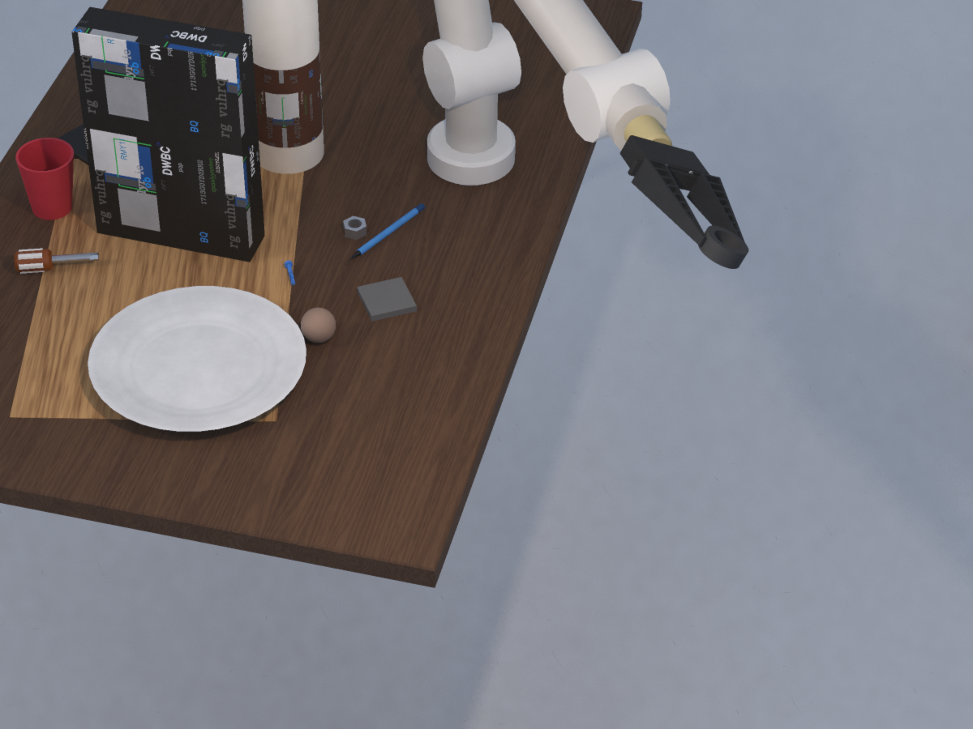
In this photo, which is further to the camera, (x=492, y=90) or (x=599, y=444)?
(x=599, y=444)

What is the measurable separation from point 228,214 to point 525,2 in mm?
423

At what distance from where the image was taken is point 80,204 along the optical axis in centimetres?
287.4

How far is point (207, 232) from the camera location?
2783 millimetres

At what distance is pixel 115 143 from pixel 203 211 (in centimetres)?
12.8

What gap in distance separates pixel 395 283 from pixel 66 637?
0.927 meters

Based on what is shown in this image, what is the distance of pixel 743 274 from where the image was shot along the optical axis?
13.090 feet

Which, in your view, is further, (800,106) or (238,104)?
(800,106)

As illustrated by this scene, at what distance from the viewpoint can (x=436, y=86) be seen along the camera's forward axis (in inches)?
112.29

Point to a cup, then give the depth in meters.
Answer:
(47, 176), 2.796 meters

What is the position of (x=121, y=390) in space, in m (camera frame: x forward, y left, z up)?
(2.615, 0.401, -0.028)

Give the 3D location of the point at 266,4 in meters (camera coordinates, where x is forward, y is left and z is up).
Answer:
(2.765, 0.256, 0.419)

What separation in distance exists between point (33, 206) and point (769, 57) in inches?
77.75

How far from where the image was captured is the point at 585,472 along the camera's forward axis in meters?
3.639

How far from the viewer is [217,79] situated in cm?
262.7

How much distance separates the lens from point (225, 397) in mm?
2620

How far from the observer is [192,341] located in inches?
105.79
